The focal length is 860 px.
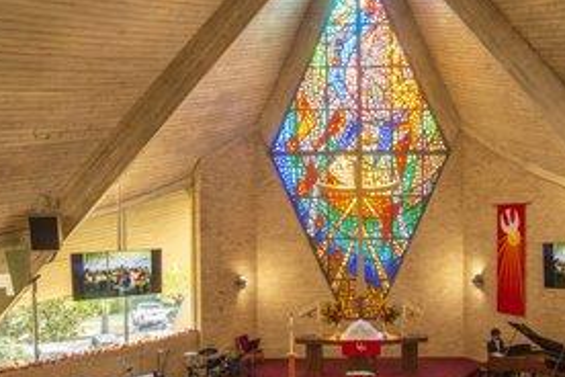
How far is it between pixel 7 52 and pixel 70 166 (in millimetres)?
3645

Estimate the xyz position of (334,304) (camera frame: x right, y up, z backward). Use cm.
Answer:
(108, -239, -1761)

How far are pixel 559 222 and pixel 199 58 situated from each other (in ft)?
25.2

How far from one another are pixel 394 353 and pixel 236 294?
143 inches

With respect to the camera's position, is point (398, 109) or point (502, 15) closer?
point (502, 15)

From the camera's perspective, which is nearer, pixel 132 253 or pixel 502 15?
pixel 502 15

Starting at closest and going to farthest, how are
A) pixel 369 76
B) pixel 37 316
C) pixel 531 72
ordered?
pixel 531 72, pixel 37 316, pixel 369 76

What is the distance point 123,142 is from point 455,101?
7610 mm

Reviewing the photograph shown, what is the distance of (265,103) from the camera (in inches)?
723

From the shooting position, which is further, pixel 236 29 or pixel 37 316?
pixel 37 316

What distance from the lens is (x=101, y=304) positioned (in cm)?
1702

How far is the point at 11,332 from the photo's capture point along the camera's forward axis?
1544cm

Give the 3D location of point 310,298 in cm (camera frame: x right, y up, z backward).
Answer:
(61, -238, -1859)

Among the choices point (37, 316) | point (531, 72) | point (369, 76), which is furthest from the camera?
point (369, 76)

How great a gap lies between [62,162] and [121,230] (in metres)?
3.86

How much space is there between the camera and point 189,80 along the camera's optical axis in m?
12.9

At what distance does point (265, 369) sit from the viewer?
58.8ft

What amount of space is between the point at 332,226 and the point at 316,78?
3.15m

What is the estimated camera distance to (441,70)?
1749cm

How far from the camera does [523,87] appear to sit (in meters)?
12.4

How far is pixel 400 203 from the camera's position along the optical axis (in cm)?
1836

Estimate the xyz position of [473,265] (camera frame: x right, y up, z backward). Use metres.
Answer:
(4.12, -1.65, -18.12)

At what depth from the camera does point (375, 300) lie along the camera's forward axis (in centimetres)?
1796
